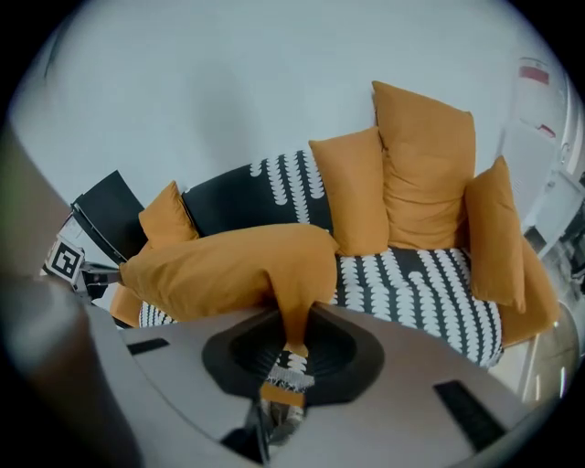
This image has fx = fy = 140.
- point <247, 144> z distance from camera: 17 inches
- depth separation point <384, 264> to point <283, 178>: 4 inches
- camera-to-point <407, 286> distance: 11 inches
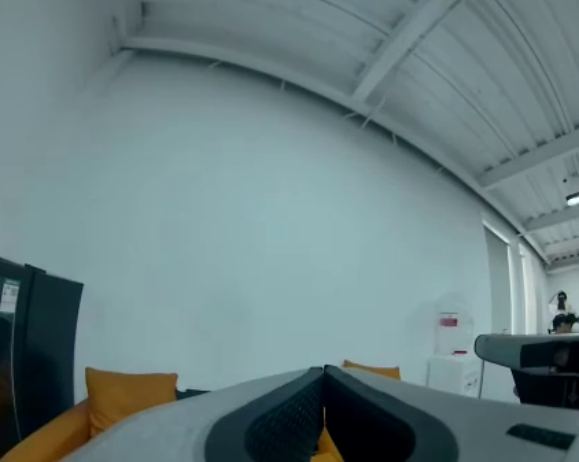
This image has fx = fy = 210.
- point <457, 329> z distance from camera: 40 inches
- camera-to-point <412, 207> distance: 60 inches
